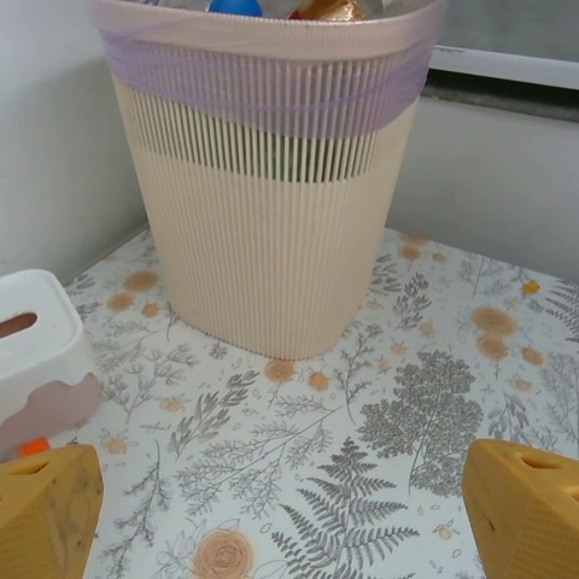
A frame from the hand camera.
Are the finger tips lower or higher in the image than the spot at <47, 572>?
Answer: Higher
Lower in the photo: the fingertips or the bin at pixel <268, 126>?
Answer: The fingertips
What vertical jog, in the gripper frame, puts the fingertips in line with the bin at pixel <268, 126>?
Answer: Up by 37 millimeters
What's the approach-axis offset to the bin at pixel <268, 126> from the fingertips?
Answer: 245 millimeters
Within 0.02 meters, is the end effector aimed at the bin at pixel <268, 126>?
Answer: No
